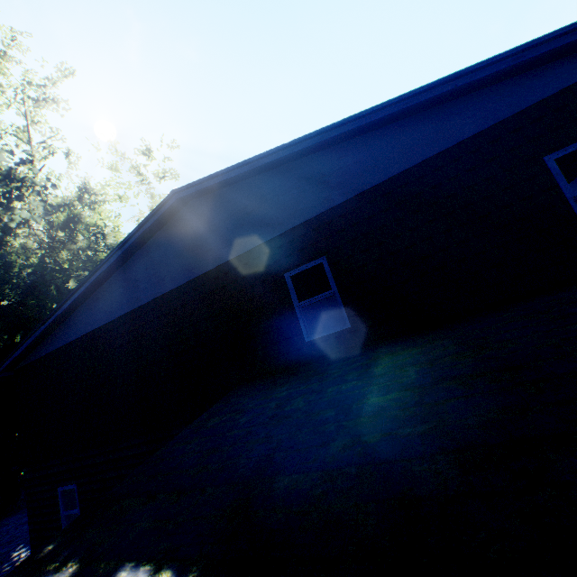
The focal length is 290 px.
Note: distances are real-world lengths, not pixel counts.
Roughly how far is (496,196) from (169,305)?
779 centimetres

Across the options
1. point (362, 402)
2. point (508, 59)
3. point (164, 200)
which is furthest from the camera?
point (164, 200)

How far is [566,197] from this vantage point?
4578 mm

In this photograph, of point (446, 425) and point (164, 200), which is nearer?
point (446, 425)

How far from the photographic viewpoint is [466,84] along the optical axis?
4859mm

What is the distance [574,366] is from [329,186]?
503 centimetres

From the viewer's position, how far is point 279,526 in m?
2.04

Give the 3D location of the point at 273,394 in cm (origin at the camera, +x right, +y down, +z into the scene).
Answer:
(-26, 189, 514)

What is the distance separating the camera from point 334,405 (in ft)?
12.0

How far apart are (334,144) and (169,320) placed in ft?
20.1

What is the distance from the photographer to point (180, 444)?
4.54m

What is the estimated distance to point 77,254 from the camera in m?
22.6

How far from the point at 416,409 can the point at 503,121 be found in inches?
208

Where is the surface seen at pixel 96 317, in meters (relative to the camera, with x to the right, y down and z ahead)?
(-6.23, 0.95, 9.34)

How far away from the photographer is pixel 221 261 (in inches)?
290

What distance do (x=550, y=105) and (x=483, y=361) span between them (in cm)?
465

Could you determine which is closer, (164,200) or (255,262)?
(255,262)

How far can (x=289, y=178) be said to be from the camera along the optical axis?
6.71 meters

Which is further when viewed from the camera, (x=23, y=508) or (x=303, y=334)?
(x=23, y=508)

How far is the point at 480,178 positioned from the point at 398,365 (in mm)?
3678

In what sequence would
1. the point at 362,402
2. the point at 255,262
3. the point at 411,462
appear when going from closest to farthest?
the point at 411,462 → the point at 362,402 → the point at 255,262

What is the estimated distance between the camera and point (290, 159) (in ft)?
21.6

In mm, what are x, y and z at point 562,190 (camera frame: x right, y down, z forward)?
(4372, -1563, 4609)
